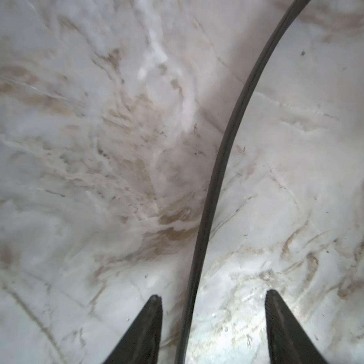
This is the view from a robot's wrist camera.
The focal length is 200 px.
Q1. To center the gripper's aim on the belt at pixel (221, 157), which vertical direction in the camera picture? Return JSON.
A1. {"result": "up"}

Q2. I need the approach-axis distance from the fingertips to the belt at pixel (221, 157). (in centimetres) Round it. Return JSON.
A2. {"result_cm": 7}

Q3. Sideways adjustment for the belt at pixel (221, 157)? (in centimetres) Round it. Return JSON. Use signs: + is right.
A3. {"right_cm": 1}

